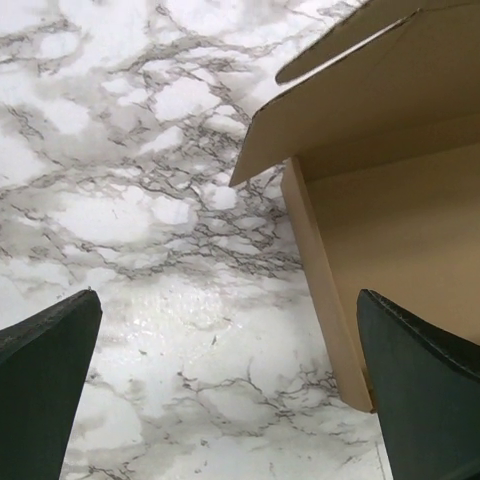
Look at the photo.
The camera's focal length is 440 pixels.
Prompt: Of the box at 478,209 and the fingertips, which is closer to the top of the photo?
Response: the box at 478,209

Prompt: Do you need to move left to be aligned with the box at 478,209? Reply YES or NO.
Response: NO

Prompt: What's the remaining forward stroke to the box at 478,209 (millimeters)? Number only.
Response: 180

